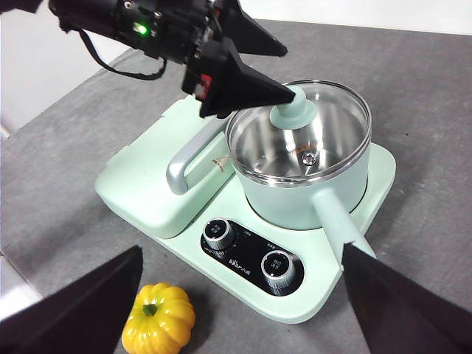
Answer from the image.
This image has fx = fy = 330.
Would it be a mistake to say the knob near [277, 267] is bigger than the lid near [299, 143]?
yes
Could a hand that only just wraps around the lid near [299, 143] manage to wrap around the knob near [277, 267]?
yes
